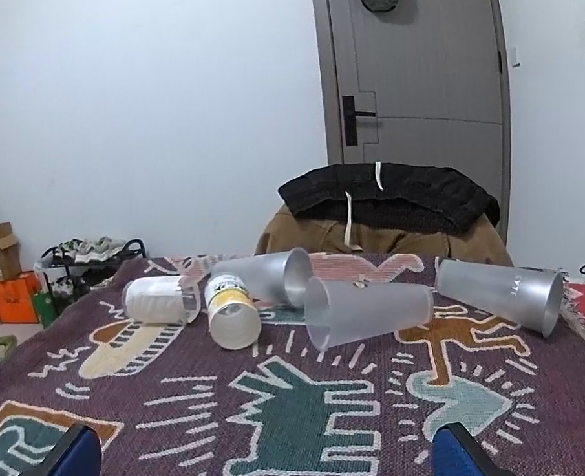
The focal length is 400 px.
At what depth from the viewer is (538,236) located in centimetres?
143.6

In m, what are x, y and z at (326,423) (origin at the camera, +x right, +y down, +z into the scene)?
(0.033, 0.168, 0.334)

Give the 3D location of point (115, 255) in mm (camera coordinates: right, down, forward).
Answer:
(-928, 66, 1957)

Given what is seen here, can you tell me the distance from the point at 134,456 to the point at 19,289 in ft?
8.36

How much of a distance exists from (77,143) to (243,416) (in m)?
2.15

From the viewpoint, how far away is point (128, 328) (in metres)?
0.54

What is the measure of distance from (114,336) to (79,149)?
189.0cm

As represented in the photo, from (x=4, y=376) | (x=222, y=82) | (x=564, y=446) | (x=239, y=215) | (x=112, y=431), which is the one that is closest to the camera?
(x=564, y=446)

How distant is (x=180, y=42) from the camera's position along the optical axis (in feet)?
5.87

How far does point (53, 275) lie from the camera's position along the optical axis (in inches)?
80.48

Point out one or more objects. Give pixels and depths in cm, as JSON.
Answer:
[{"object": "frosted cup", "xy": [364, 312], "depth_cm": 44.0}, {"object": "patterned cloth", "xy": [303, 431], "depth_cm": 32.5}, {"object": "taller grey cup", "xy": [504, 293], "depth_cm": 47.7}, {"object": "printed yellow-and-white cup", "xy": [231, 312], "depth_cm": 46.0}]

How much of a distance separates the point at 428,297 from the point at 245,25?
1.72 metres

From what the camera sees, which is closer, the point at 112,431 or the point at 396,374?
the point at 112,431

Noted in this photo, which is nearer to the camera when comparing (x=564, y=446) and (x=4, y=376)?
(x=564, y=446)

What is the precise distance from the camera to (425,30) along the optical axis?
1.62 m

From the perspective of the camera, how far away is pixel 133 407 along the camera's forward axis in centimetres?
36.3

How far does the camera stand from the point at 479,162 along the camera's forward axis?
5.768 ft

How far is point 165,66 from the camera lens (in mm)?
1833
